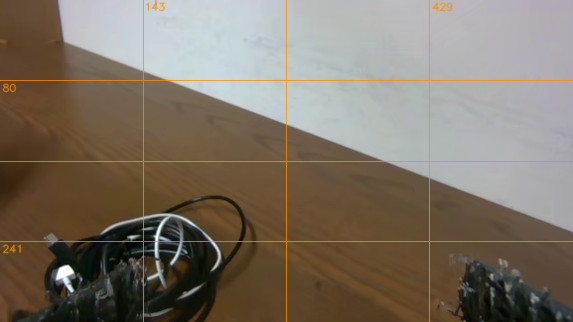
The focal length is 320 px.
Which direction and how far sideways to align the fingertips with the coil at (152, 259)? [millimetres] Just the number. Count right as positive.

-135

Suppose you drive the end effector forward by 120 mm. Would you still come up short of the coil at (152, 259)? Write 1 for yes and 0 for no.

1

